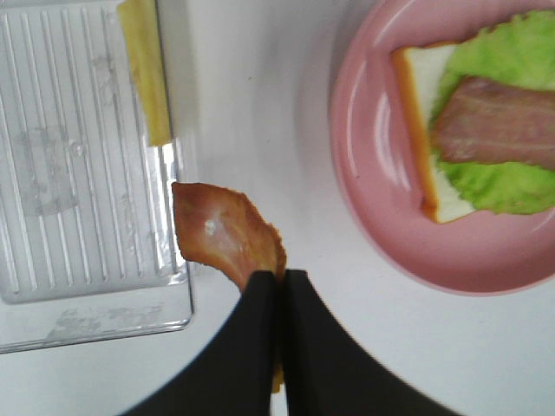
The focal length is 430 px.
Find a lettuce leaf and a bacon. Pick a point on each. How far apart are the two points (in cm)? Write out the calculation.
Lettuce leaf: at (513, 54), depth ≈ 24.8 cm
Bacon: at (492, 121), depth ≈ 24.9 cm
Gap across the image ≈ 4.0 cm
Depth gap = 24.9 − 24.8 = 0.1 cm
Distance = √(gap across the image² + depth gap²) = √(4.0² + 0.1²) = 4.0 cm
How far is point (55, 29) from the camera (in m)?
0.246
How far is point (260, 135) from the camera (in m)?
0.269
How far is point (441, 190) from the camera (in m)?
0.260
